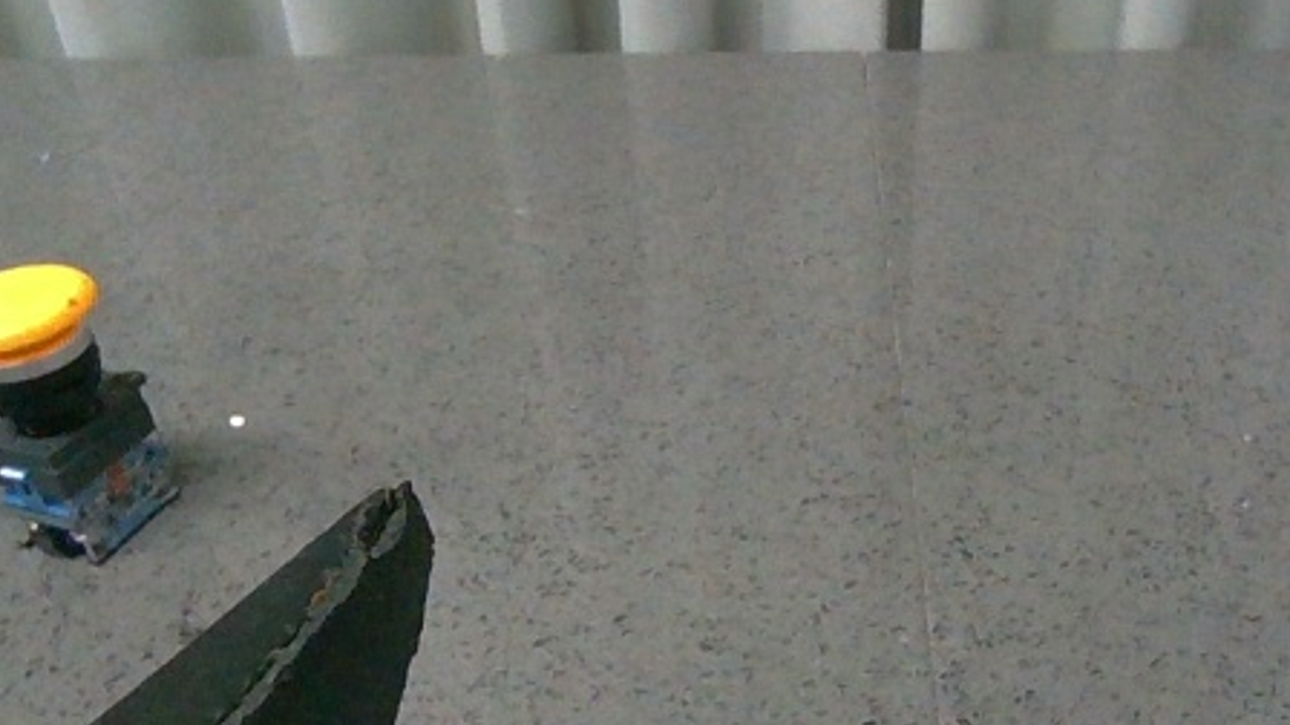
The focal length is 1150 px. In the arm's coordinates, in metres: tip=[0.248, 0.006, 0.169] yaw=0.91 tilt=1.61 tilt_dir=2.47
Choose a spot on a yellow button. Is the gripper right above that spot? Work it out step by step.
Yellow button: at (41, 407)
Where the gripper would land: below the picture
Offset right in the picture: about -0.197 m
Offset up in the picture: about 0.164 m
Picture right, in the arm's axes = (cos(yaw), sin(yaw)) = (cos(0.91), sin(0.91)) = (0.614, 0.790)
Picture up, in the arm's axes = (-sin(yaw), cos(yaw)) = (-0.790, 0.614)
Move = offset right * picture right + offset up * picture up = -0.197 * (0.614, 0.790) + 0.164 * (-0.790, 0.614) = (-0.251, -0.055) m
New position = tip + move = (0.248, 0.006) + (-0.251, -0.055) = (-0.003, -0.049) m
Distance to move = sqrt((-0.251)^2 + (-0.055)^2) = 0.257 m
Lined up (within 0.02 m)? 0.257 >= 0.02, so no
